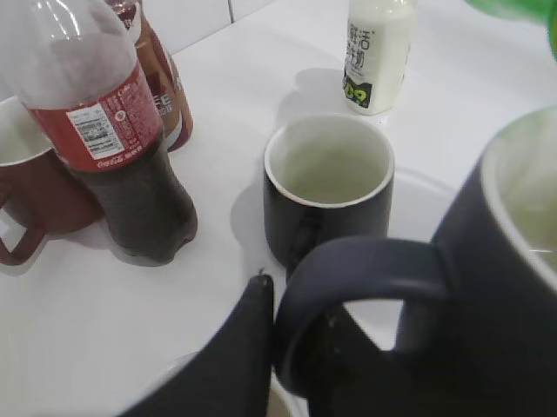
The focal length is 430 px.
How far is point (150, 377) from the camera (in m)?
0.268
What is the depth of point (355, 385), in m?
0.069
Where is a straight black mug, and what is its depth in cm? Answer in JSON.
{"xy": [330, 186], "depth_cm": 33.7}
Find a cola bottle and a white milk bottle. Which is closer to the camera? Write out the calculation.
Cola bottle: at (114, 140), depth ≈ 22.0 cm
White milk bottle: at (376, 52), depth ≈ 36.0 cm
Comparison: 22.0 < 36.0
Closer: cola bottle
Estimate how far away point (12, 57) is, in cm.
18.8
